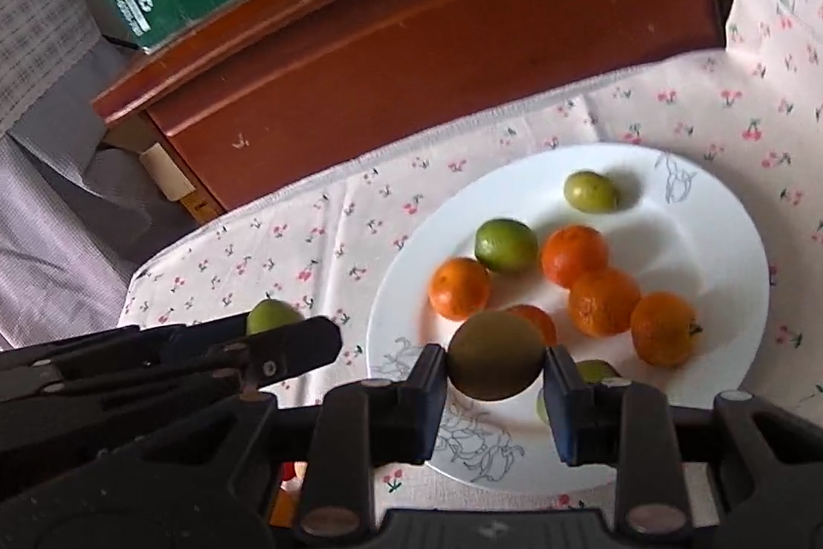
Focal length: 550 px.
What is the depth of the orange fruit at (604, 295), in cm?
24.0
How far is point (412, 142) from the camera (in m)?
0.41
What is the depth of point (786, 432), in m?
0.07
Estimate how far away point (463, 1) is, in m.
0.34
